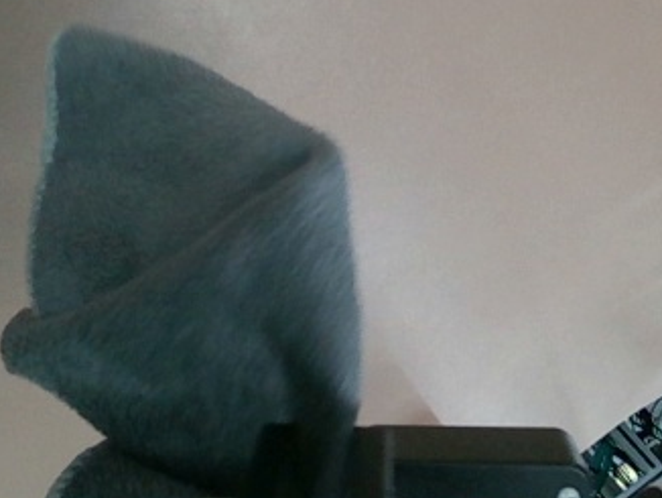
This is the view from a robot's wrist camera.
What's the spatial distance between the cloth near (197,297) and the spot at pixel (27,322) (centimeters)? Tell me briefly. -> roughly 3.8 cm
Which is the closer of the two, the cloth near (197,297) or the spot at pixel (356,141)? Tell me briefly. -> The cloth near (197,297) sits closer.
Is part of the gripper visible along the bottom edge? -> Yes, a dark part of it shows along the bottom.
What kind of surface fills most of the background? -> A plain, pale beige surface
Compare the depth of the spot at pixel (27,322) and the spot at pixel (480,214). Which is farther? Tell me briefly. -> That's the spot at pixel (480,214).
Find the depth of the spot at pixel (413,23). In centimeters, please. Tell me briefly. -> I'd estimate 49.0 cm.
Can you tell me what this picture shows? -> A crumpled blue-grey cloth is up close beside a dark gripper, in front of a plain pale surface, with some clutter in the bottom right corner.
